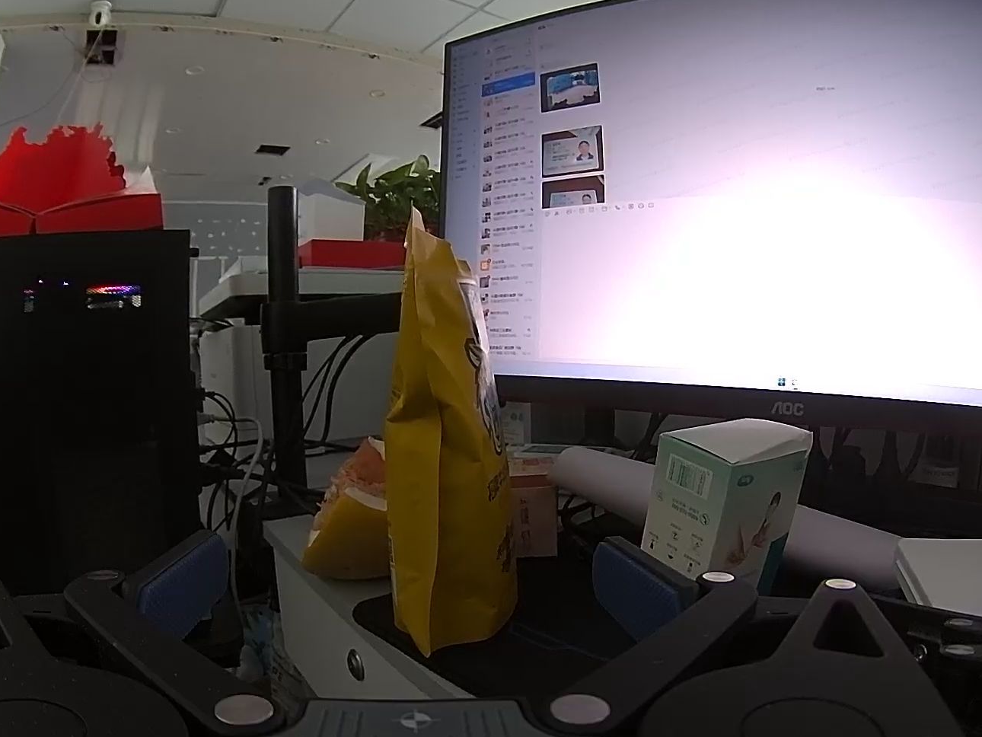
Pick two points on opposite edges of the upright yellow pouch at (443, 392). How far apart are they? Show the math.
Real size ~ 20.9 cm
Edges: (435, 236), (457, 644)
Apparent size = sqrt((457 - 435)**2 + (644 - 236)**2) = 409 px
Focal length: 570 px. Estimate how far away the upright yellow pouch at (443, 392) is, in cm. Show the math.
Distance = focal length * real size / apparent size = 570 * 20.9 / 409 = 29.1 cm
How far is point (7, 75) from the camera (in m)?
2.12
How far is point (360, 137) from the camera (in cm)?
387.0
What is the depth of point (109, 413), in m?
0.46
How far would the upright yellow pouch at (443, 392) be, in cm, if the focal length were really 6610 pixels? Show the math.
Distance = focal length * real size / apparent size = 6610 * 20.9 / 409 = 337.8 cm
